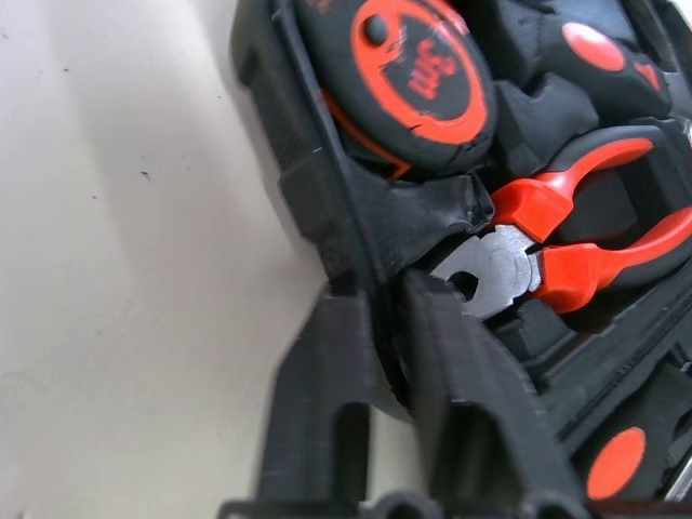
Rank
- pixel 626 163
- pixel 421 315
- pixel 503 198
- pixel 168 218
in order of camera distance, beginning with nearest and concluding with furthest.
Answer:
pixel 421 315, pixel 168 218, pixel 503 198, pixel 626 163

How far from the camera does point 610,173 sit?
6.10 inches

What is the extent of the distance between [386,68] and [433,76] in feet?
0.049

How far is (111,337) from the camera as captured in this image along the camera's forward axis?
0.093 m

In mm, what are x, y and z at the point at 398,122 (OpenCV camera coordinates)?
(13, -34, 106)

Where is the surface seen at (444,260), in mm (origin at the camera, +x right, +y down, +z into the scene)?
(26, 0, 109)

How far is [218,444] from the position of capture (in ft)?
0.318

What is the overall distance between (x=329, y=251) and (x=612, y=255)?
0.091 metres

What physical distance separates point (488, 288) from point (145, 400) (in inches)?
3.45

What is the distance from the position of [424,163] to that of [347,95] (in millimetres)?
26

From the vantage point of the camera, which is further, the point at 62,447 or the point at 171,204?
the point at 171,204

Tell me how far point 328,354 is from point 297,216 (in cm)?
4.4

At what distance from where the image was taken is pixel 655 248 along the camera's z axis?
13.9cm

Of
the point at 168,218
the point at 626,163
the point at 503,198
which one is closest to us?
the point at 168,218

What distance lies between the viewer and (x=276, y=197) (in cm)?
11.9

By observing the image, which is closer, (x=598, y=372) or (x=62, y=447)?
(x=62, y=447)

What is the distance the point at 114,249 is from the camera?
97 mm

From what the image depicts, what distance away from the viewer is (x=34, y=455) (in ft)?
0.271

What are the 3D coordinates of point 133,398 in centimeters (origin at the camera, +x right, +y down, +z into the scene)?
(-4.6, 3.0, 9.2)

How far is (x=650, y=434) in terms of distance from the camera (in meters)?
0.133

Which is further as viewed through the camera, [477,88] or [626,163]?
[626,163]

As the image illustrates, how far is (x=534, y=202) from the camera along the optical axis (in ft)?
0.408

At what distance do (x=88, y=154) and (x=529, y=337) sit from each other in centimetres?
12.0
